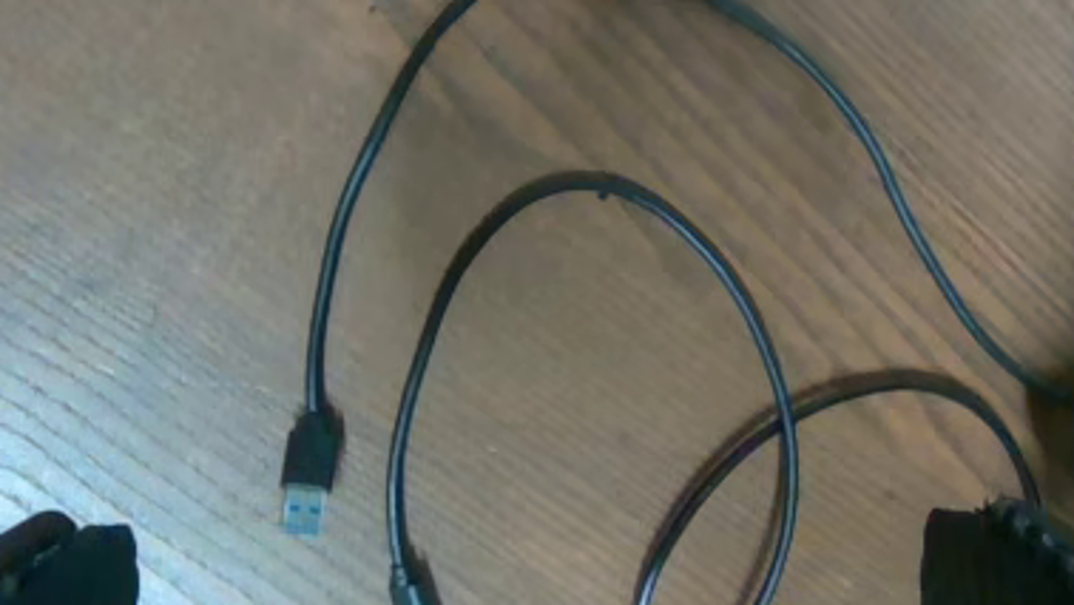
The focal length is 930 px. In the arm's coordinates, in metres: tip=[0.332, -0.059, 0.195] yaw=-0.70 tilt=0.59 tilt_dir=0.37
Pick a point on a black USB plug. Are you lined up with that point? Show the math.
Black USB plug: at (313, 447)
Going straight down, the gripper lands at: (328, 377)
Error right in the image ~ -0.004 m
Error up in the image ~ -0.022 m
Image right, in the arm's axes = (cos(yaw), sin(yaw)) = (cos(-0.70), sin(-0.70)) = (0.765, -0.644)
Image up, in the arm's axes = (-sin(yaw), cos(yaw)) = (0.644, 0.765)
Move = error right * image right + error up * image up = -0.004 * (0.765, -0.644) + (-0.022) * (0.644, 0.765) = (-0.017, -0.014) m
Target = tip + move = (0.332, -0.059) + (-0.017, -0.014) = (0.315, -0.073) m
Length of the move = sqrt((-0.017)**2 + (-0.014)**2) = 0.022 m
Lined up (within 0.02 m)? 0.022 >= 0.02, so no
